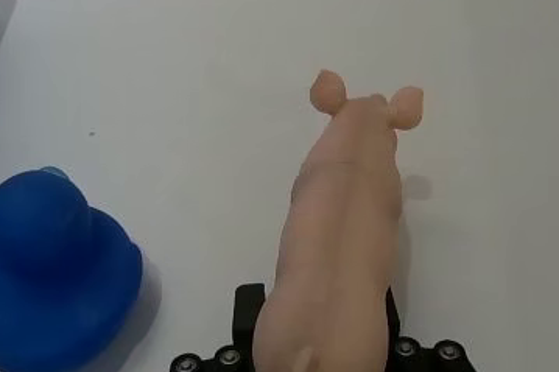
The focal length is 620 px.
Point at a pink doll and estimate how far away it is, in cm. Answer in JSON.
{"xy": [346, 215], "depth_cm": 15.1}
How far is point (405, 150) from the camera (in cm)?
21.5
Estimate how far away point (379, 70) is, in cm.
23.6
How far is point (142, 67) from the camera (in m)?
0.236
